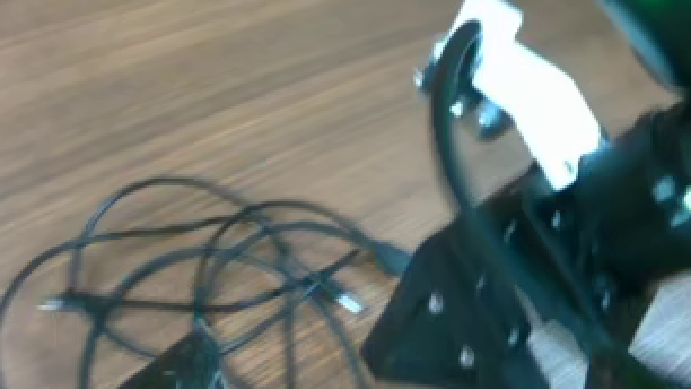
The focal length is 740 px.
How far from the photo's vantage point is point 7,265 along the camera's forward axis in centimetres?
38.3

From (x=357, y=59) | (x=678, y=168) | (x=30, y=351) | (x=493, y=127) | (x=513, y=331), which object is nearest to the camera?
(x=678, y=168)

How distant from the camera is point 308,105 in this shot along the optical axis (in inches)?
18.39

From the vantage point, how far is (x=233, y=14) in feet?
1.596

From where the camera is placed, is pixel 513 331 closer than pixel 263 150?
Yes

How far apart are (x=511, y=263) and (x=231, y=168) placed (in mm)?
227

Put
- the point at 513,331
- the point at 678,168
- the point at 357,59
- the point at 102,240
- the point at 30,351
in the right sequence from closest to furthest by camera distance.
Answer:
the point at 678,168
the point at 513,331
the point at 30,351
the point at 102,240
the point at 357,59

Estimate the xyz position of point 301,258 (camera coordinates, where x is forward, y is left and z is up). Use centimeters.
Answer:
(42.0, 2.3, -3.5)

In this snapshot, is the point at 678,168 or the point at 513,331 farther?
the point at 513,331

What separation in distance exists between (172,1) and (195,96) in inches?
2.97

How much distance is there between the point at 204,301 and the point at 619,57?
368mm

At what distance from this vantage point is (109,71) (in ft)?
1.460

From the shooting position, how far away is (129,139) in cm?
42.8

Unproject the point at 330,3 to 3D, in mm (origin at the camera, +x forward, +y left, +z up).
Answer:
(510, 10, 135)

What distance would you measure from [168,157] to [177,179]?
15 mm

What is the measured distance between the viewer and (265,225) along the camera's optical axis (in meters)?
0.423

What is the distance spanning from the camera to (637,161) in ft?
0.773

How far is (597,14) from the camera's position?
57.3cm

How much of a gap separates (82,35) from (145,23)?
3.8 cm

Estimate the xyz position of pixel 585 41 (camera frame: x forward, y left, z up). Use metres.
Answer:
(0.556, -0.190, 0.120)

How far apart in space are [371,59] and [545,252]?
0.915 feet

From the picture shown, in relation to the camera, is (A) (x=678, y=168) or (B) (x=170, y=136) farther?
(B) (x=170, y=136)

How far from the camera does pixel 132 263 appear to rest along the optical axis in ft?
1.304
